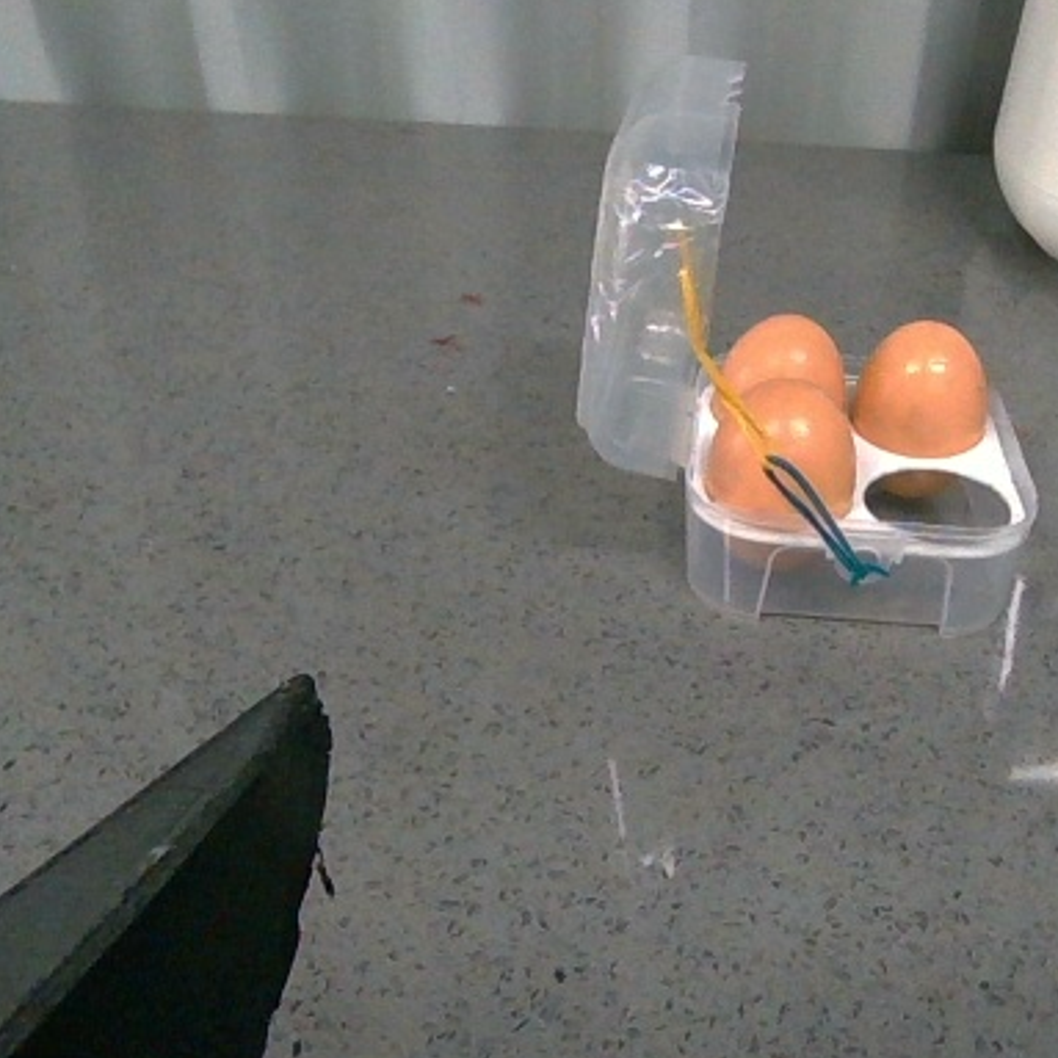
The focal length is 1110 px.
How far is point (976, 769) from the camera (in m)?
0.269
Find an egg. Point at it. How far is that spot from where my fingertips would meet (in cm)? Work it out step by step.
Where the fingertips would meet: pixel (775, 718), depth ≈ 10.2 cm
Egg: pixel (780, 346), depth ≈ 33.5 cm
Ahead = object depth - fingertip depth = 33.5 - 10.2 = 23.3 cm
Right of the fingertips ≈ 2.2 cm
Down from the fingertips ≈ -6.4 cm
Straight-line distance = √(ahead² + right² + down²) = √(23.3² + 2.2² + (-6.4)²) = 24.3 cm
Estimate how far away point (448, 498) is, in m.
0.359
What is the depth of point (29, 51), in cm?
72.3
